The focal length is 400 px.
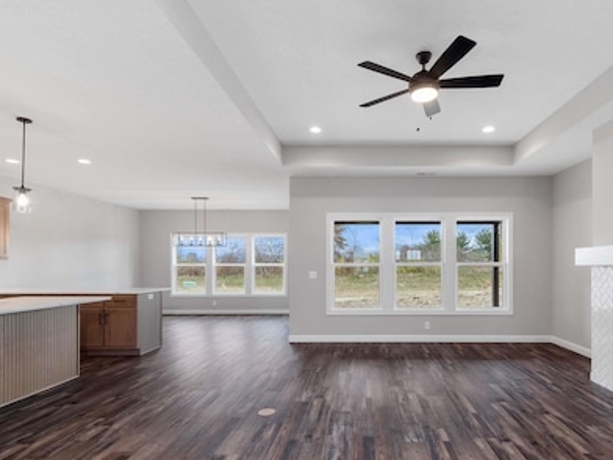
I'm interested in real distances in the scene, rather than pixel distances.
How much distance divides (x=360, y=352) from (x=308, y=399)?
214cm

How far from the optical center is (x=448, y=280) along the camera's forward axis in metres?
6.41

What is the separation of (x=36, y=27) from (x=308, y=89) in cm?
216

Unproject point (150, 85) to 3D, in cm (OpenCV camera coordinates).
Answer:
(-121, -114, 361)

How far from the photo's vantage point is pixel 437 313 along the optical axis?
6319 millimetres

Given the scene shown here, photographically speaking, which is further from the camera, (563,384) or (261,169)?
(261,169)

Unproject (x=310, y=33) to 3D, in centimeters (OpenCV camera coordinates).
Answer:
(6, -146, 324)

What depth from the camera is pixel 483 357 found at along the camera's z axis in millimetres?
5143

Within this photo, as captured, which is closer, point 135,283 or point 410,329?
point 410,329

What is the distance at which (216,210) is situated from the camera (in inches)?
442

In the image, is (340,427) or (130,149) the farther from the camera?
(130,149)

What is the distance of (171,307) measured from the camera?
36.8 feet

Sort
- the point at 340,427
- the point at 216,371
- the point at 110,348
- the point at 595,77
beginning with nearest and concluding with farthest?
the point at 340,427 < the point at 595,77 < the point at 216,371 < the point at 110,348

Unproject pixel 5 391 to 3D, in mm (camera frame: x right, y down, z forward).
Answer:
(-2692, 1505, 4004)

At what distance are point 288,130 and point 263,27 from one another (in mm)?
2324

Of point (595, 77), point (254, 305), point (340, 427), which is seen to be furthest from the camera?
point (254, 305)

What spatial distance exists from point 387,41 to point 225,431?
327 cm

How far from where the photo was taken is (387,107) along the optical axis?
4523 millimetres

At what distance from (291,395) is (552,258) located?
15.7ft

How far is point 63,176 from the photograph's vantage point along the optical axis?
7.50 metres

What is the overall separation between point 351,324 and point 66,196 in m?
6.40

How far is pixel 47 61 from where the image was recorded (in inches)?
131

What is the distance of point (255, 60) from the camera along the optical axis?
12.2ft
